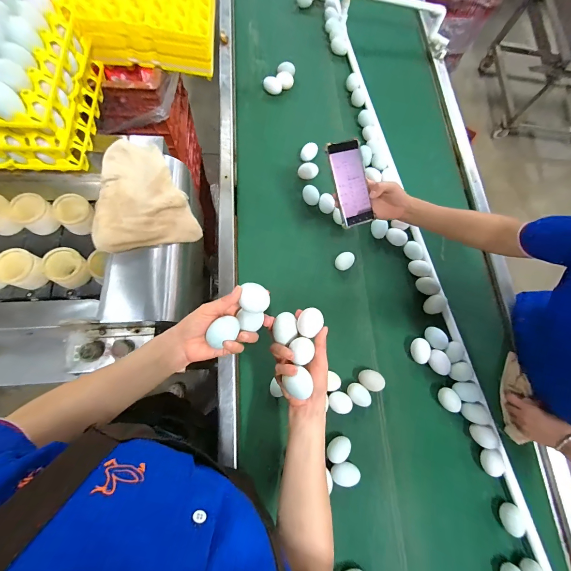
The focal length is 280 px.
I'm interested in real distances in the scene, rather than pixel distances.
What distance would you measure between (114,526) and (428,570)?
0.701 metres

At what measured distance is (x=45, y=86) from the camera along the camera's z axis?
0.476 m

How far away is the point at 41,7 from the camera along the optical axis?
50.0 cm

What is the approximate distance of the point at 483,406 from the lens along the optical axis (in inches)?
24.90

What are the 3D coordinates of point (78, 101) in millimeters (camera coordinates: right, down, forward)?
(-423, -376, 563)

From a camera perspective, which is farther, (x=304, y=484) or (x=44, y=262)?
(x=44, y=262)

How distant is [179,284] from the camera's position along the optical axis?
0.508 m

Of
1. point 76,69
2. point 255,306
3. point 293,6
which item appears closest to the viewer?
point 255,306

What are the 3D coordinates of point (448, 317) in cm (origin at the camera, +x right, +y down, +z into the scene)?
(41.3, 8.0, 69.7)

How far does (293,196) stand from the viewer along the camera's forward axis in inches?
29.55

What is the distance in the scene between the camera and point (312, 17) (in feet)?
3.415

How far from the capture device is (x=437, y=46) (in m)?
1.059

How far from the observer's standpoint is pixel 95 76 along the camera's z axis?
0.629 meters

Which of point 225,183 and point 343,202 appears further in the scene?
point 225,183

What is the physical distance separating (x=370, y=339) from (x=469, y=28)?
8.342ft

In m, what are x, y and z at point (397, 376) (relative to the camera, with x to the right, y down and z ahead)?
(0.265, 0.215, 0.654)

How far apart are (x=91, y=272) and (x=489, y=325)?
972 mm

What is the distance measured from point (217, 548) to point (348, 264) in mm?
596

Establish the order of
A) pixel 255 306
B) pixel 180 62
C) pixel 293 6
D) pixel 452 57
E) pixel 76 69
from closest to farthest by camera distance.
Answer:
1. pixel 255 306
2. pixel 76 69
3. pixel 180 62
4. pixel 293 6
5. pixel 452 57

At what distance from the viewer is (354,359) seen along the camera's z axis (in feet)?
2.157

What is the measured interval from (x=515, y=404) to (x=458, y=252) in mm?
445

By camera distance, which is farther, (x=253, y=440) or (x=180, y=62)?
(x=180, y=62)

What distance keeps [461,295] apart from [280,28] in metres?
1.113
